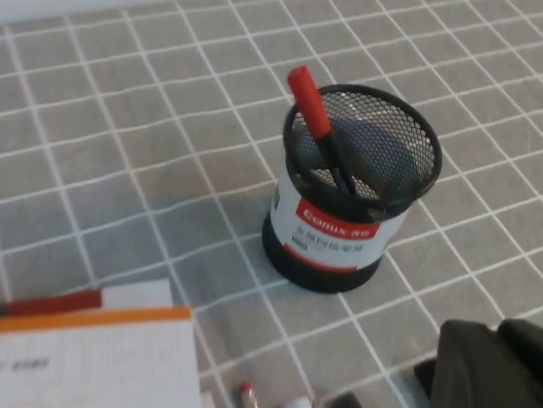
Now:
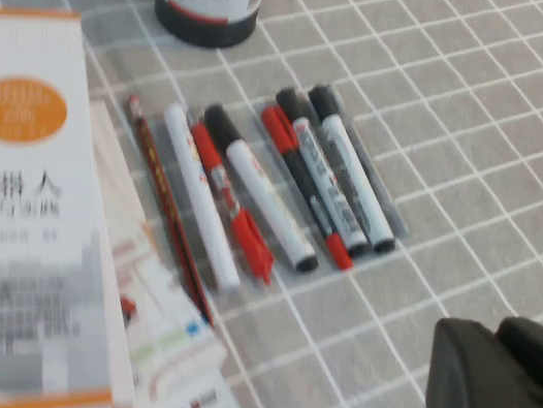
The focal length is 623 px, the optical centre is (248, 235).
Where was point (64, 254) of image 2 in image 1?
out of view
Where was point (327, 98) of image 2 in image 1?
hidden
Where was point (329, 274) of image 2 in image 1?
out of view
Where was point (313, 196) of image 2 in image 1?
out of view
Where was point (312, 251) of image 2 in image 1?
out of view
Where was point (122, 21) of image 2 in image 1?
[223, 264]
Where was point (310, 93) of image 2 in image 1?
hidden
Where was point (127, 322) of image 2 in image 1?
out of view
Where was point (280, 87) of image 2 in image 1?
[421, 345]
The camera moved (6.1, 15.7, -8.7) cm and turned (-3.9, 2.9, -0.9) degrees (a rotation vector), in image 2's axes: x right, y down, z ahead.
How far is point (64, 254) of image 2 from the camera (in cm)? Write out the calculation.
In image 1: out of view, so can't triangulate
Estimated depth: about 31.2 cm
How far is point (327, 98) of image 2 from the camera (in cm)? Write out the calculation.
In image 1: hidden, so can't triangulate
Estimated depth: about 46.7 cm
